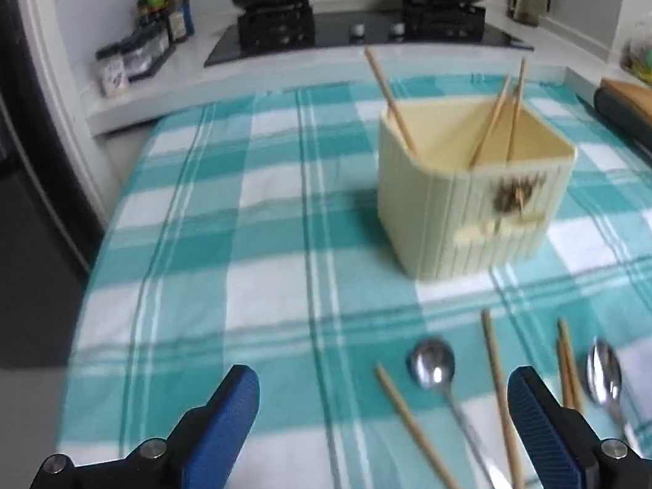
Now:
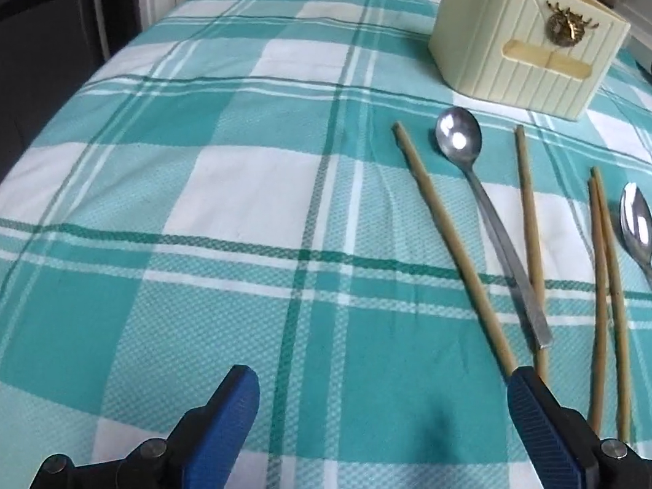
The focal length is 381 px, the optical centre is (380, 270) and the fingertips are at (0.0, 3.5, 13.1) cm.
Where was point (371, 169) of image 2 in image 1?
[369, 430]
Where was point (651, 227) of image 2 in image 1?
[619, 374]
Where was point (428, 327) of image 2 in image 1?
out of view
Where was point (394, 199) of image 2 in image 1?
[395, 455]
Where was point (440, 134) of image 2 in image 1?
[418, 373]
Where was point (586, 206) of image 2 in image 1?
[556, 377]
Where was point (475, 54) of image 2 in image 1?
[430, 250]
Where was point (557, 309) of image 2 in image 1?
out of view
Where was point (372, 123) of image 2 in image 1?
[355, 374]
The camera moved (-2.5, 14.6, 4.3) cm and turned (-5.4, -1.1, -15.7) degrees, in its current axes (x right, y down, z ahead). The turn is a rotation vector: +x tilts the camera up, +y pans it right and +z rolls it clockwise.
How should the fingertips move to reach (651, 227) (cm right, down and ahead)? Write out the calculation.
Match in image 1: (619, 374)
Lens distortion: too large to triangulate
Depth by eye ~ 22.8 cm
Right of the camera ~ 20.0 cm
Down from the camera ~ -3.2 cm
Offset = (right, down, depth) - fingertips = (20.0, -3.2, 22.8) - (0.0, 3.5, 13.1) = (20.0, -6.7, 9.7) cm
Would closing now pinch that exact spot? no
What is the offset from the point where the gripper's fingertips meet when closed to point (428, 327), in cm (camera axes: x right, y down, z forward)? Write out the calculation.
Match in image 1: out of view, so can't triangulate
Depth by eye ~ 17.1 cm
Right of the camera = (x - centre x) * depth / focal length = (428 - 380) * 17.1 / 381 = 2.2 cm
Down from the camera = (y - centre y) * depth / focal length = (327 - 270) * 17.1 / 381 = 2.6 cm
Offset = (right, down, depth) - fingertips = (2.2, 2.6, 17.1) - (0.0, 3.5, 13.1) = (2.2, -0.9, 4.0) cm
Would closing now pinch that exact spot? no
